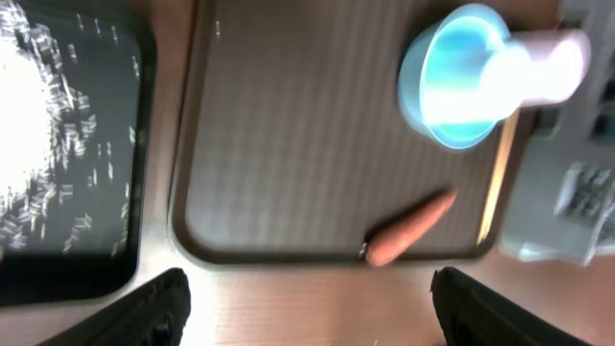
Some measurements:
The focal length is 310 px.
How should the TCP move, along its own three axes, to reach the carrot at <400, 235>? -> Using the gripper's own axes, the move from the fingertips to the carrot at <400, 235> is 9.3 cm to the right, 12.7 cm down and 19.0 cm forward.
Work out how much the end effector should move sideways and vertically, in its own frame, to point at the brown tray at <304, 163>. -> Aligning the claw with the brown tray at <304, 163> in gripper coordinates takes 0.5 cm to the left and 4.6 cm down.
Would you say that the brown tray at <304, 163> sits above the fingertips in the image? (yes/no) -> Yes.
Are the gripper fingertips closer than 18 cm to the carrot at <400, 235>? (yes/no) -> No.
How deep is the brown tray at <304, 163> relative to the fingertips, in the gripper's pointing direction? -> The axial distance from the jaws to the brown tray at <304, 163> is 18.9 cm.
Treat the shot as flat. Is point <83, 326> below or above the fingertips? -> Point <83, 326> appears below the fingertips in the shot.
